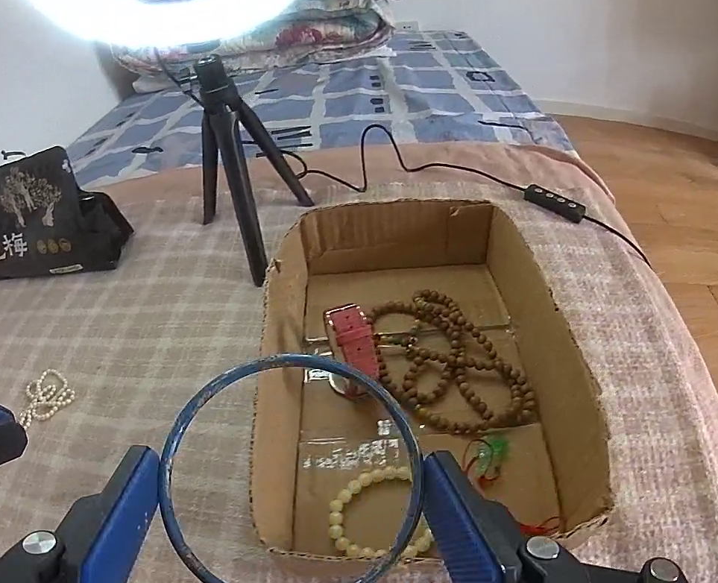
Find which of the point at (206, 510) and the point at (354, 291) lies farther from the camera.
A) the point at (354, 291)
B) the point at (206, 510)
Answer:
A
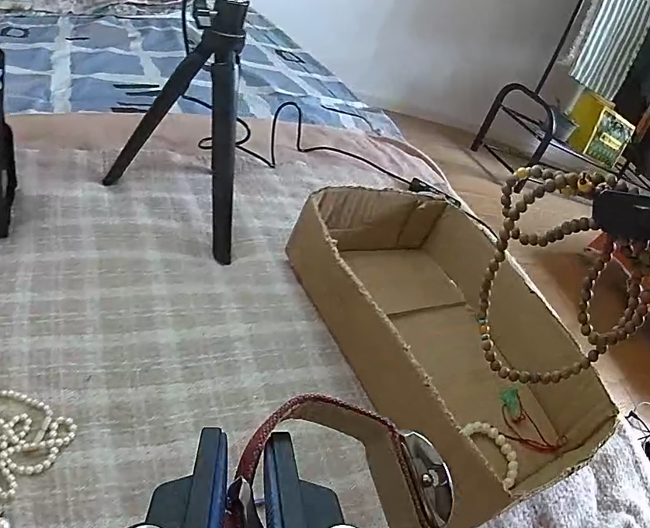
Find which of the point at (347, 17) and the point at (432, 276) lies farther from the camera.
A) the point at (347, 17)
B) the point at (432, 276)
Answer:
A
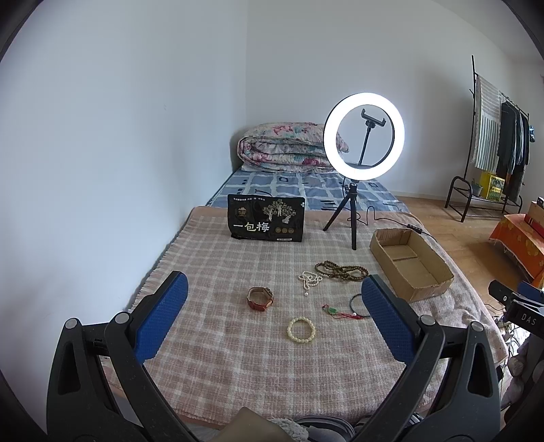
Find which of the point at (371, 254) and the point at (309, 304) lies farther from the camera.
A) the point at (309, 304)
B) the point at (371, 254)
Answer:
B
